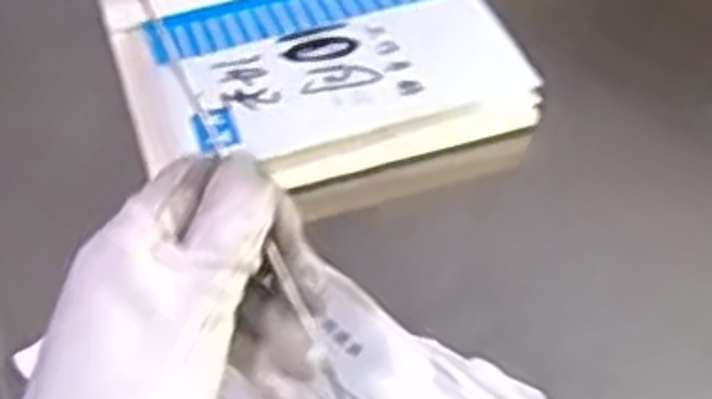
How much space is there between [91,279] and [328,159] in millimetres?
213

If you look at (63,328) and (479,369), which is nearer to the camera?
(63,328)

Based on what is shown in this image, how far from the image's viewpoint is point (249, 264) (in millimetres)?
340

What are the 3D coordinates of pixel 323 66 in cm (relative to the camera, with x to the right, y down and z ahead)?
(-1.7, -6.6, 55.3)

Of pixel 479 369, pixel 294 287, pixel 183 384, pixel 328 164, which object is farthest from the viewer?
pixel 328 164

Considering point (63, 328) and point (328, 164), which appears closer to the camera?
point (63, 328)

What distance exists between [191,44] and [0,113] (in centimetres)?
10.5

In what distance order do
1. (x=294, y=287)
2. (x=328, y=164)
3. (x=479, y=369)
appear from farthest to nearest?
(x=328, y=164) → (x=479, y=369) → (x=294, y=287)

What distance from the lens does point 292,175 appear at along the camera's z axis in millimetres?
522

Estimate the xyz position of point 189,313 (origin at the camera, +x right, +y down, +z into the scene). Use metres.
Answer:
(-0.048, 0.033, 0.324)

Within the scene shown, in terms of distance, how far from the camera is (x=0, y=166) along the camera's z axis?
519mm

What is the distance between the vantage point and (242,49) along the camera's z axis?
0.57m

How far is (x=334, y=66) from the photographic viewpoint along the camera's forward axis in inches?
21.82

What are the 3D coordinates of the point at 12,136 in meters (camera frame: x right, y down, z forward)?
(-0.162, -0.030, 0.520)

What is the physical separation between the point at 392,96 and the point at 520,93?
62 millimetres

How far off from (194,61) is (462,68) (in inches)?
5.23

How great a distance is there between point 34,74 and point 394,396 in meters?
0.23

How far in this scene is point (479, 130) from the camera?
1.801ft

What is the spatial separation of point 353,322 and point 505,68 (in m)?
0.15

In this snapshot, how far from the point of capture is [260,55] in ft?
1.84

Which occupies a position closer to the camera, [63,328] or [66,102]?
[63,328]

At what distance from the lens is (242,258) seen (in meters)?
0.34

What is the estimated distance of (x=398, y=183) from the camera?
54.7 centimetres
